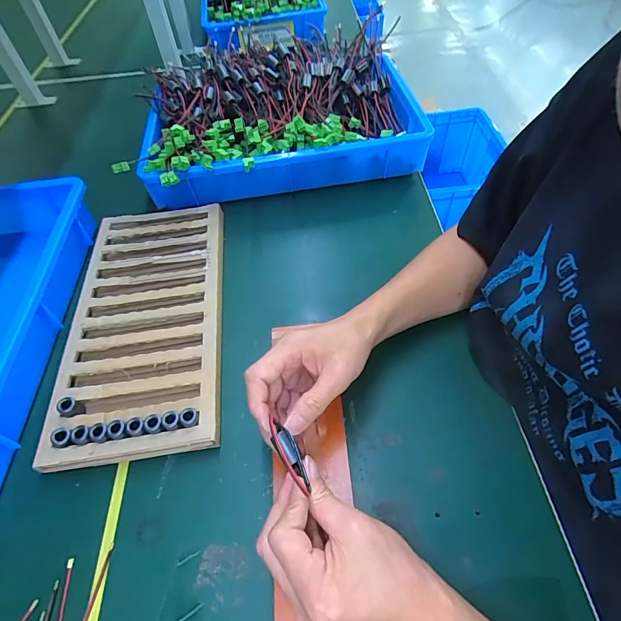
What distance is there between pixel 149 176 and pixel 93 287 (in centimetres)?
16.7

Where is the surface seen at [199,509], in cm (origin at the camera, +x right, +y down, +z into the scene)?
(-10.3, 18.4, 36.6)

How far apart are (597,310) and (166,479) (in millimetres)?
384

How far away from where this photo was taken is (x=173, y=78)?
0.62m

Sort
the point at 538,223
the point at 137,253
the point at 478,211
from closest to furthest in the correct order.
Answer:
the point at 538,223
the point at 478,211
the point at 137,253

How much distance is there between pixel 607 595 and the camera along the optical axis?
30.3 cm

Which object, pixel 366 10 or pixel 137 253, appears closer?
pixel 137 253

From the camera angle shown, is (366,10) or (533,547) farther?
(366,10)

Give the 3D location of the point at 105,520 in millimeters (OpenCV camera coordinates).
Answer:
(-189, 193, 363)

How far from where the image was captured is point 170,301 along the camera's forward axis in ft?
1.58

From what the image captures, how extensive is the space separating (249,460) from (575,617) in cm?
28.4

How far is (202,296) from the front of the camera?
484 mm

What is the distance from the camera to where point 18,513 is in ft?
1.21

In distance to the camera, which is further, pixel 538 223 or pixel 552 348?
pixel 538 223

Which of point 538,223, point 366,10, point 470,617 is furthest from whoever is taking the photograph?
point 366,10

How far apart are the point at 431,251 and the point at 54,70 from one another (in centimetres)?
92.0

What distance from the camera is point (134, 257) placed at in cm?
52.2

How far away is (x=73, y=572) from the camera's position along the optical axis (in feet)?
1.12

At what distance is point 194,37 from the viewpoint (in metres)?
0.84

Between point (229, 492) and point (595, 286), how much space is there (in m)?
0.34

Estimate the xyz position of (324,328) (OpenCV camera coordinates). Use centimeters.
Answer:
(1.3, 1.6, 36.5)

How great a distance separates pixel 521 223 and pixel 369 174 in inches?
12.33

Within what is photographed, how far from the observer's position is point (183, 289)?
0.49 m
